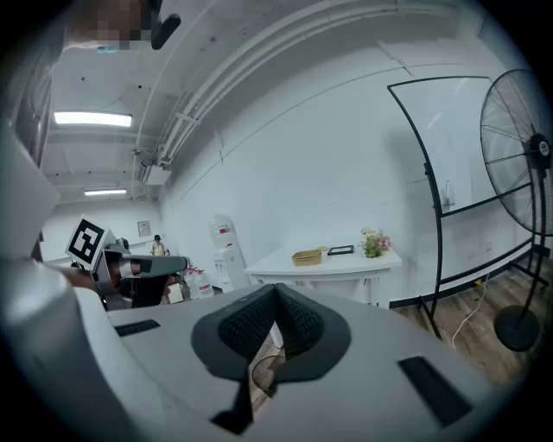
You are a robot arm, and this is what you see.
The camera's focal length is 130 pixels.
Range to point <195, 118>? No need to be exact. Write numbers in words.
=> Five feet.
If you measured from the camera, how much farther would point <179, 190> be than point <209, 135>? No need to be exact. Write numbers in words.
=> Three feet.
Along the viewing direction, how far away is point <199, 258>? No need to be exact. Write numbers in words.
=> Eight feet.
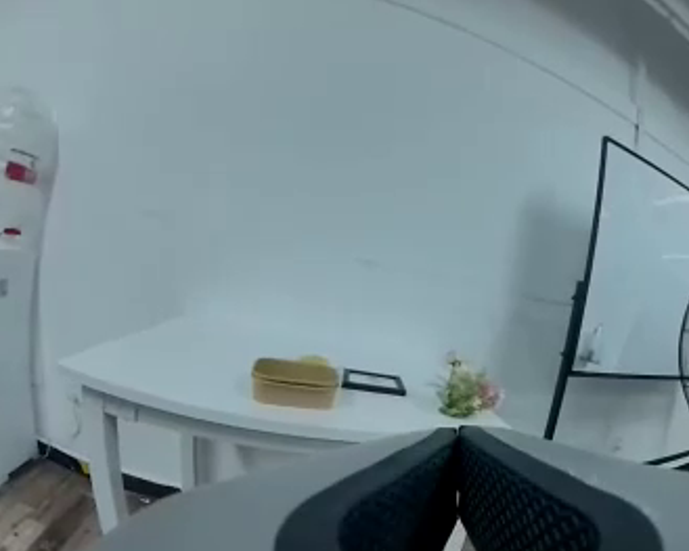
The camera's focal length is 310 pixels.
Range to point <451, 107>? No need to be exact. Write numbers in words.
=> Four feet.
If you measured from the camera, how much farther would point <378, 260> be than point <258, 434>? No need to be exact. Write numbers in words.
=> Two feet.
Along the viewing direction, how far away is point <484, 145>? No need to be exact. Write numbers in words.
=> Four feet.
